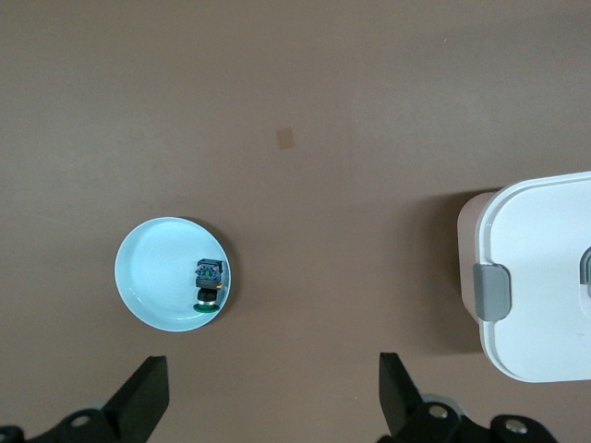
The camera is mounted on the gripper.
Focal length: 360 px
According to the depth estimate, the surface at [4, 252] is 58.7 centimetres from the camera.
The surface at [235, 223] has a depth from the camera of 55.8 centimetres.
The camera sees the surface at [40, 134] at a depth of 55.6 centimetres.
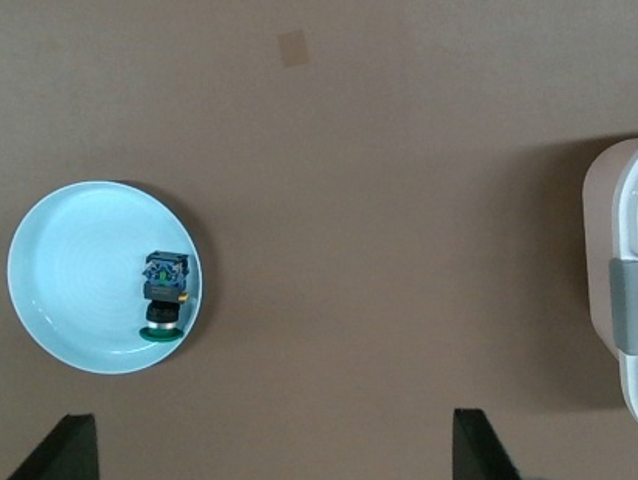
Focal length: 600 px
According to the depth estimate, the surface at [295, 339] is 58.2 centimetres from the camera.
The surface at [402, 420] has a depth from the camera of 59.3 centimetres.
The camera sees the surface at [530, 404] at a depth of 58.2 centimetres.
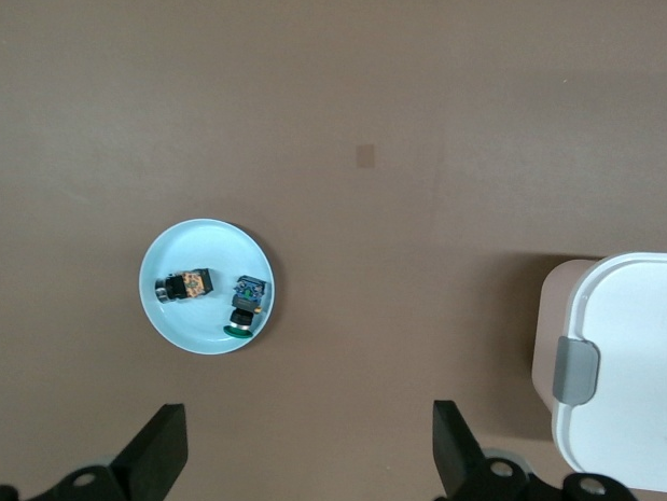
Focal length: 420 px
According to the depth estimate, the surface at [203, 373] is 59.2 centimetres from the camera.
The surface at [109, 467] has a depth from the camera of 11.3 centimetres.
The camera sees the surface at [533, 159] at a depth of 52.7 centimetres.
